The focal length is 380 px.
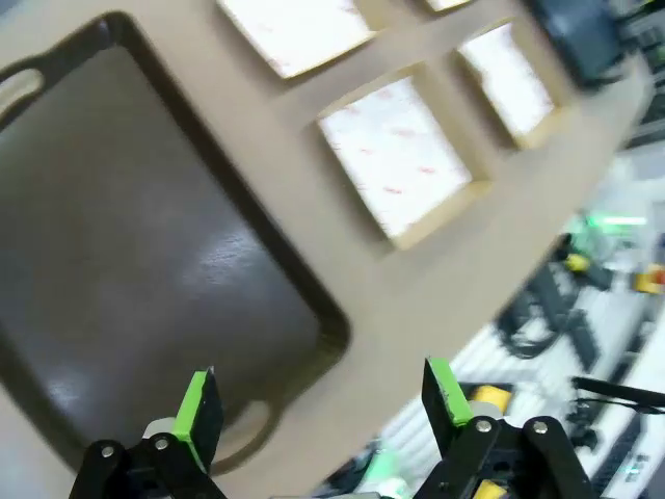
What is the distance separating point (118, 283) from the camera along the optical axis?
28.1 cm

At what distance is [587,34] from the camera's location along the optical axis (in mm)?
469

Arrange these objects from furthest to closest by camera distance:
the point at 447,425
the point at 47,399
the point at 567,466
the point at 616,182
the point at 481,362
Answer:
1. the point at 616,182
2. the point at 481,362
3. the point at 47,399
4. the point at 447,425
5. the point at 567,466

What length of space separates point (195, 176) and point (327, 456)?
0.957 feet

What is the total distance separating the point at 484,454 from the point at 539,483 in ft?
0.068

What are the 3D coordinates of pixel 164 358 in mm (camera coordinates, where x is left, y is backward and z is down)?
(142, -291, 88)

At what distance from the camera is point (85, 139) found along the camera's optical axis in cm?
27.3

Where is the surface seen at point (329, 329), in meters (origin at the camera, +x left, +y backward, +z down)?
(0.002, -0.329, 0.066)

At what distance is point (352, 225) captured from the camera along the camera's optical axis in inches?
13.70

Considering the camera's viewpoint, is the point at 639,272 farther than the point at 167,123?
Yes

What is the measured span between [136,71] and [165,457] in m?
0.330

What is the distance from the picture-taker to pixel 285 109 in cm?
32.9

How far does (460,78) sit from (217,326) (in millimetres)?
370

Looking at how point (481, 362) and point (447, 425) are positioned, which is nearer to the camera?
point (447, 425)

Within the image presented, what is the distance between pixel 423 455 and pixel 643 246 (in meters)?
0.664

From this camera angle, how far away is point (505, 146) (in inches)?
15.93

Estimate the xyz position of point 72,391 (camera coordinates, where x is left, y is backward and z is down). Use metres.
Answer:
(0.230, -0.262, 0.121)

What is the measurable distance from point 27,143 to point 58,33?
4.89 inches

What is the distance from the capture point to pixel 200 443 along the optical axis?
102 mm

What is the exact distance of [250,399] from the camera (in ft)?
1.029

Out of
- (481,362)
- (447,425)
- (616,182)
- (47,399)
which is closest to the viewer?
(447,425)

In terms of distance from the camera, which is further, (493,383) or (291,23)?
(493,383)

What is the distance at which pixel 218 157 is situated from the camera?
0.966 feet
